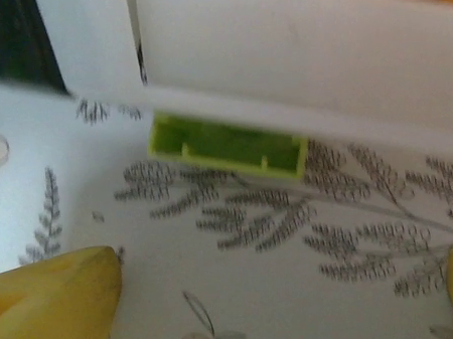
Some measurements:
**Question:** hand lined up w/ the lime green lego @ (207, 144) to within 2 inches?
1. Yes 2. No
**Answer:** 1

